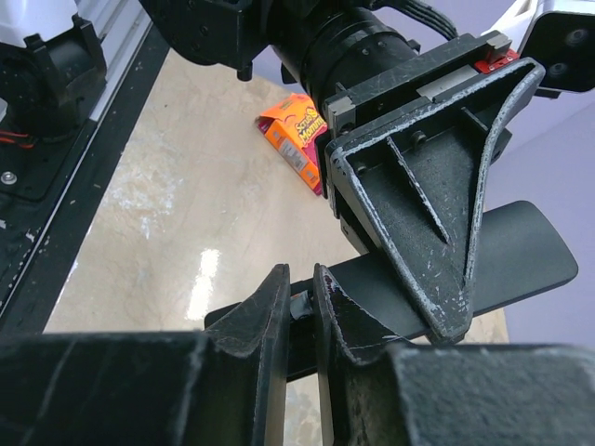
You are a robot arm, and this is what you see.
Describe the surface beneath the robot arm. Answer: It is a light beige, slightly glossy surface with a patch of reflected light.
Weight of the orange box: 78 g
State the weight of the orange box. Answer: 78 g
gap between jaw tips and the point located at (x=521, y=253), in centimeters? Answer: 8.7
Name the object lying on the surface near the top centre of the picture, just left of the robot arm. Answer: An orange cardboard box
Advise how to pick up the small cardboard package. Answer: Grip it gently by its sides so that the thin cardboard isn't crushed.
